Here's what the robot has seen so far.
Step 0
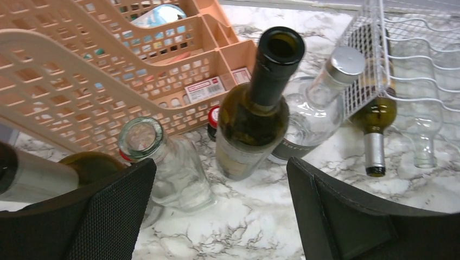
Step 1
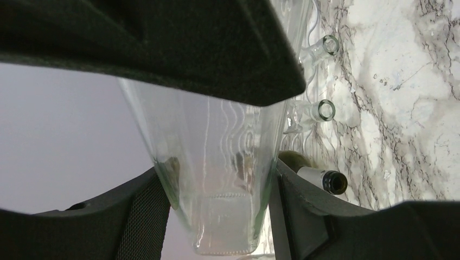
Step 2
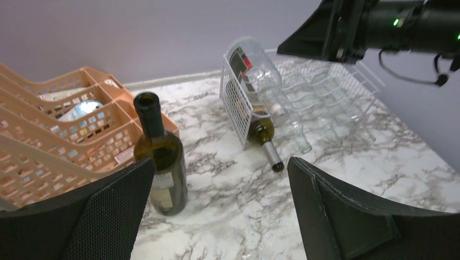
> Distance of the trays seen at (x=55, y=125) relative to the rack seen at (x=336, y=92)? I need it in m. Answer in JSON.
{"answer_m": 0.787}
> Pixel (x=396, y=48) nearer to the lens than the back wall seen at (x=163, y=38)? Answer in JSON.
{"answer": true}
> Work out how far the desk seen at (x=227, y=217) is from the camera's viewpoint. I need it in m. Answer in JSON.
{"answer_m": 0.486}
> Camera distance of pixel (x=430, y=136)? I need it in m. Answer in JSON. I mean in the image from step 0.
{"answer_m": 0.455}
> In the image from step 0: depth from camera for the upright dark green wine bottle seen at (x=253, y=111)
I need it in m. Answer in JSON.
{"answer_m": 0.203}
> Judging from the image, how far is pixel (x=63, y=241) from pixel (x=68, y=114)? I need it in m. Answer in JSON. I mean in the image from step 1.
{"answer_m": 0.678}
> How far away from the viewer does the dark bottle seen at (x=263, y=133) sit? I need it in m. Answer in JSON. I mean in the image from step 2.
{"answer_m": 0.559}
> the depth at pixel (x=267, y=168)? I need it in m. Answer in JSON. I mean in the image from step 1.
{"answer_m": 0.097}
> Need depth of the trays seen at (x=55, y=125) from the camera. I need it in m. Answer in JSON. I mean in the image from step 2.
{"answer_m": 0.471}
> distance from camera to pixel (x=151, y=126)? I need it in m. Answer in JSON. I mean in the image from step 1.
{"answer_m": 0.076}
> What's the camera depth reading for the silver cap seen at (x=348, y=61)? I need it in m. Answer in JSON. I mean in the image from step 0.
{"answer_m": 0.214}
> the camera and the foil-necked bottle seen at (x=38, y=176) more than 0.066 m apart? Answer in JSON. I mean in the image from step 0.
{"answer": true}
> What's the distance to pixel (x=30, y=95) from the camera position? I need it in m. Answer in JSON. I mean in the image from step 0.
{"answer_m": 0.201}
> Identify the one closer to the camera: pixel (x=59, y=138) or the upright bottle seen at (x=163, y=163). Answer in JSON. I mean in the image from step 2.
{"answer": "upright bottle seen at (x=163, y=163)"}
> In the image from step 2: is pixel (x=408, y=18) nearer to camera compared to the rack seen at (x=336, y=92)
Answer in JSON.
{"answer": true}
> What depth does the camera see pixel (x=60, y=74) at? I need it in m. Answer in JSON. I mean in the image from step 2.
{"answer_m": 0.619}
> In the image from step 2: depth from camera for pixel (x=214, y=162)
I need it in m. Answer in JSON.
{"answer_m": 0.569}
